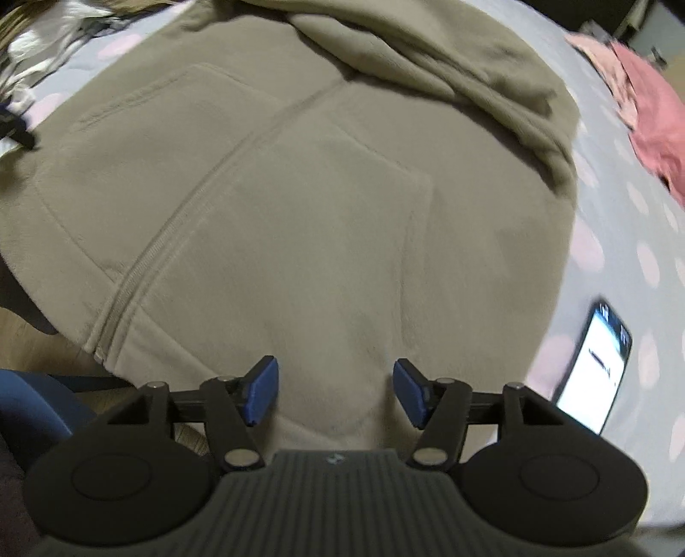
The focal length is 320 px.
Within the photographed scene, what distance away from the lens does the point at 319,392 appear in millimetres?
162

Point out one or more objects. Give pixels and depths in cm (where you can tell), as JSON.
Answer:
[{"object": "pink garment", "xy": [655, 124]}, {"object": "lit phone", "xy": [594, 368], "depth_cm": 21.3}]

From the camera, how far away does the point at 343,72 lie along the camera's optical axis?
0.261 metres

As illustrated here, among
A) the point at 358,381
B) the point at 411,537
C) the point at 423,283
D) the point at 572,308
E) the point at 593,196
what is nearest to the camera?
the point at 411,537

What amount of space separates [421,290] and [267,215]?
10.5 centimetres

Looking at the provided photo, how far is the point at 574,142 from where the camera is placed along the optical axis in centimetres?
34.4

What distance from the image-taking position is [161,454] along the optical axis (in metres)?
0.052

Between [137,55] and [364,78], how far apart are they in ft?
0.871

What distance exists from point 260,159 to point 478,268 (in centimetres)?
16.8

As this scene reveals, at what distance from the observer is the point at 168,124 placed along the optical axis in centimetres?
20.7

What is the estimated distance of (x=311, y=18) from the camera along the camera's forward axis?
252 millimetres

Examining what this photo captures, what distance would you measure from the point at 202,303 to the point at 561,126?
41.4 cm

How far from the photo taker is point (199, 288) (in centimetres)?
17.0

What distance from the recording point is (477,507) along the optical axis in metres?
0.041

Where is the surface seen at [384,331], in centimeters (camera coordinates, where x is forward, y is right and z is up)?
(17.9, 2.5, -2.4)

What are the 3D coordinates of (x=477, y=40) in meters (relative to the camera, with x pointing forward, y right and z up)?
(0.260, 0.159, 0.285)

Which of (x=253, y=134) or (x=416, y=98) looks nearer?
(x=253, y=134)

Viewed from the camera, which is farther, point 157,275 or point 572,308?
point 572,308
